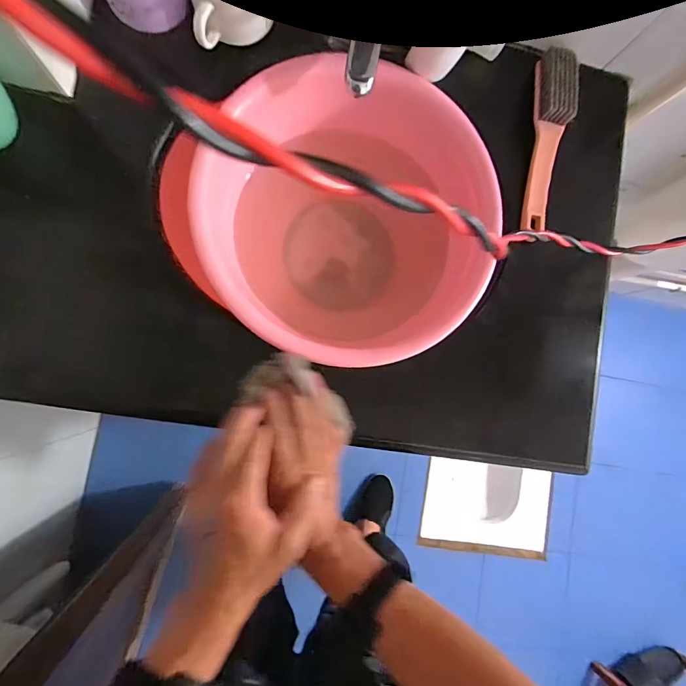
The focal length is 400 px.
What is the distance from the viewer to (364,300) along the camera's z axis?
57.7cm

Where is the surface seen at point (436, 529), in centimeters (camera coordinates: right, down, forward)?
(33.5, 66.8, 142.4)

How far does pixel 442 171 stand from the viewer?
20.64 inches

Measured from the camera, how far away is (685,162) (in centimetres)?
63.7

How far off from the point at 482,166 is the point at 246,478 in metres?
0.44

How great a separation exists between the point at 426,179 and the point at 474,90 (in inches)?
5.45

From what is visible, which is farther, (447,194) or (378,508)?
(378,508)

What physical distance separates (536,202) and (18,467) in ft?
3.30

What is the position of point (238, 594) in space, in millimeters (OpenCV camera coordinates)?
(-83, 200, 317)

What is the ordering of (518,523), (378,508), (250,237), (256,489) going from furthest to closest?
(518,523) > (378,508) > (250,237) > (256,489)

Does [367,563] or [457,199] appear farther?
[457,199]

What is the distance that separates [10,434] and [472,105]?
3.136 ft

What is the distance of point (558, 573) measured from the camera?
1247 millimetres

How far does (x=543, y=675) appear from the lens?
1.21 meters

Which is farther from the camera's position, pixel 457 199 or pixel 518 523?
pixel 518 523

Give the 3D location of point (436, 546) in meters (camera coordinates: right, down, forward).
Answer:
(0.279, 0.604, 1.181)

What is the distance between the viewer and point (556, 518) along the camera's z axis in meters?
1.25

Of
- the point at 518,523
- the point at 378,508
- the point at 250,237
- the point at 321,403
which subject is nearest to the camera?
the point at 321,403

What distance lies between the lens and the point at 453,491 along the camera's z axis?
4.670 feet

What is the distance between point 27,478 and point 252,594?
76.0 centimetres

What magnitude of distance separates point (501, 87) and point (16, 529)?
3.800 ft

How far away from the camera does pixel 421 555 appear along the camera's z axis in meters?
1.19

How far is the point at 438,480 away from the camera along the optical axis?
57.17 inches
